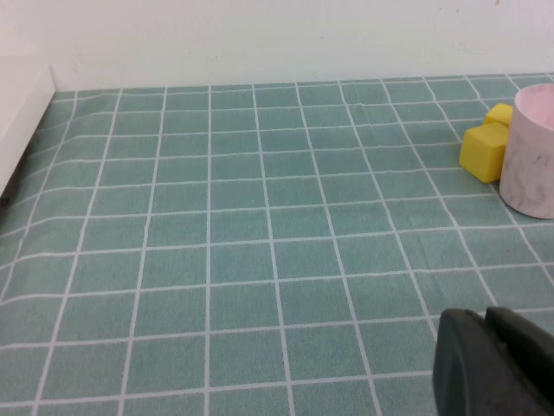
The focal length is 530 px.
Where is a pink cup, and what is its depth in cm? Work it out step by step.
Pixel: (535, 152)
Endpoints: (526, 87), (526, 214)
Apparent size = 214 − 87 = 127 px
Physical size ≈ 10.0 cm
Distance = focal length × physical size / apparent size = 530 × 10.0 / 127 = 41.7 cm
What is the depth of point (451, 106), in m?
0.58
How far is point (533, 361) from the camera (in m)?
0.09
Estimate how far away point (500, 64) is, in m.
0.64
